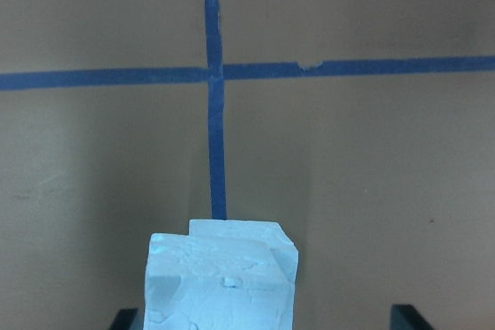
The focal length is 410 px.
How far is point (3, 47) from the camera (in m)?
0.266
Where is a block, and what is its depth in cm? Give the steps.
Location: (215, 291)
Endpoints: (145, 306), (283, 312)
Size in the image = sqrt((283 - 145)**2 + (312 - 306)**2) = 138 px
Real size ~ 6.6 cm
Depth = focal length * real size / size in the image = 410 * 6.6 / 138 = 19.6 cm
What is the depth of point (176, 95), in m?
0.280
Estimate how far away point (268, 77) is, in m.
0.282
